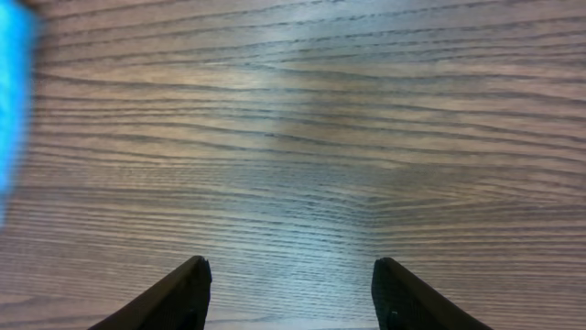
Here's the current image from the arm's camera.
The axial distance from the jaws to the blue garment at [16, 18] is eleven centimetres.
Lining my fingers up with the blue garment takes a sideways move of fifteen centimetres to the left.
Viewed through the wrist-mounted camera, the blue garment is displaced vertically from the gripper's boresight by eight centimetres up.
